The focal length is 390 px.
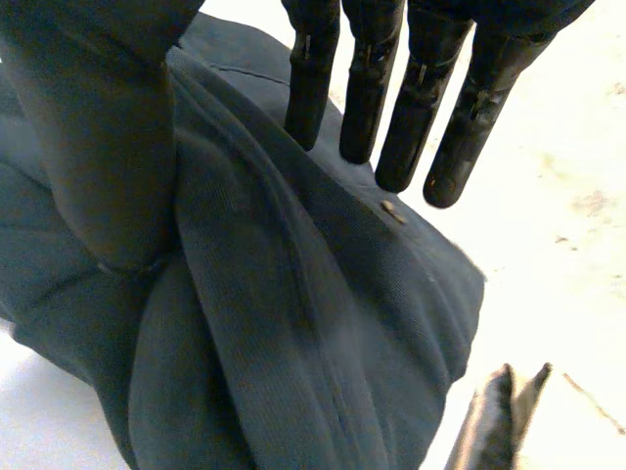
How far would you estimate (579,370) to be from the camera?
1.608 ft

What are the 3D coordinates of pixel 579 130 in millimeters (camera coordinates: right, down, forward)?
(329, -123, 464)

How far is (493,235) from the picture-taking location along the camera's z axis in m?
0.528

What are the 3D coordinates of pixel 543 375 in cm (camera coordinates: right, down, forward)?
(15.3, 9.4, 25.1)

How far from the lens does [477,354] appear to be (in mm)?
336

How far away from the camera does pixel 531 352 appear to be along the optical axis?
0.457m

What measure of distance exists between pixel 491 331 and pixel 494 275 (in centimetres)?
14.8

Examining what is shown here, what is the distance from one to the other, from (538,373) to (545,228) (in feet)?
0.970

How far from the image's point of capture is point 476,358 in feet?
1.076

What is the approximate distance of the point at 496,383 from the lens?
0.273 m

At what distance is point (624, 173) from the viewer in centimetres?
44.6

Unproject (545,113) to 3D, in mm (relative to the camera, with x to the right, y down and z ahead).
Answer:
(297, -150, 481)

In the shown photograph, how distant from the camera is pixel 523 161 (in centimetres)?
49.9

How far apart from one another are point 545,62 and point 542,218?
19.6 centimetres

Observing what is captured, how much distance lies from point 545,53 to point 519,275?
0.932 feet

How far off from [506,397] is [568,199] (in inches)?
12.97

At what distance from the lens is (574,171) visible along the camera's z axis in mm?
472

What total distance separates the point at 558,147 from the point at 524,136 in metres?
0.042
